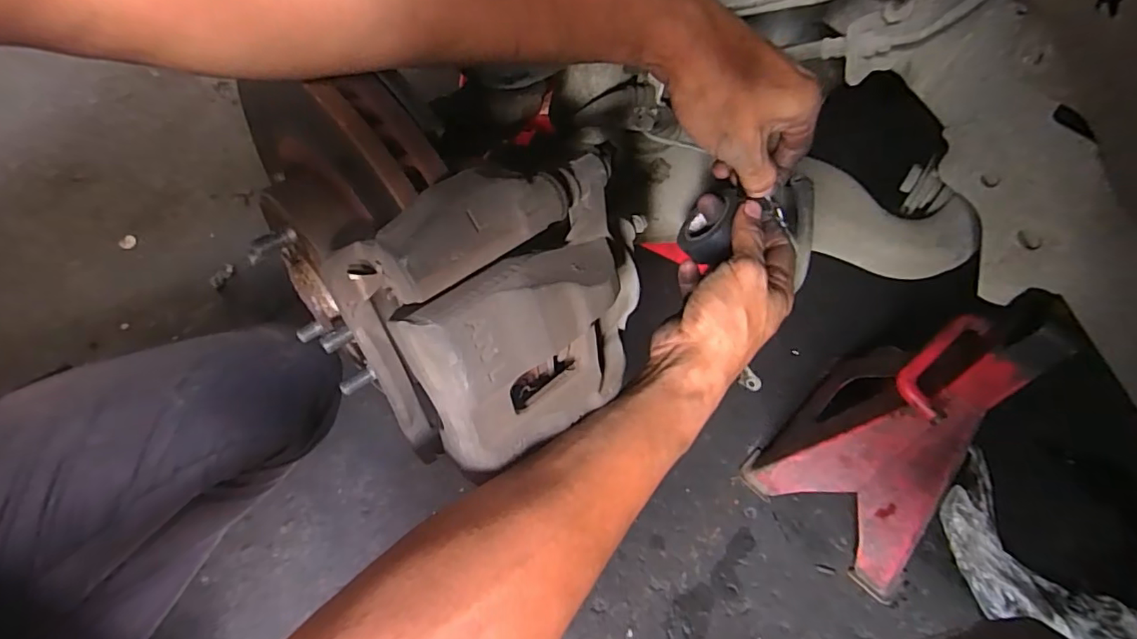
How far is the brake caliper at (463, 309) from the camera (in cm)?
29.1
